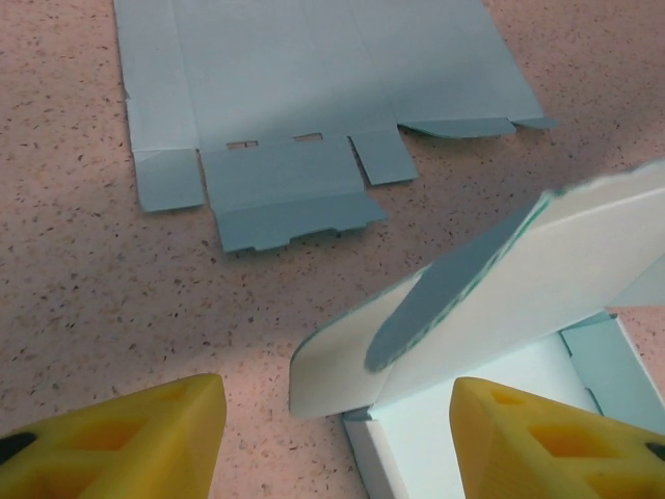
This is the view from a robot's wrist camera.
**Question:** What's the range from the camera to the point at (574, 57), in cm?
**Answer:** 38.4cm

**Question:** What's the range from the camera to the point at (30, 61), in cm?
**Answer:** 25.7cm

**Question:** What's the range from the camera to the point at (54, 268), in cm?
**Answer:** 21.0cm

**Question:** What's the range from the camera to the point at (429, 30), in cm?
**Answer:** 35.3cm

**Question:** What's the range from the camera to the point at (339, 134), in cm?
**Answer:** 28.4cm

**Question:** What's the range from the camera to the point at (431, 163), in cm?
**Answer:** 29.2cm

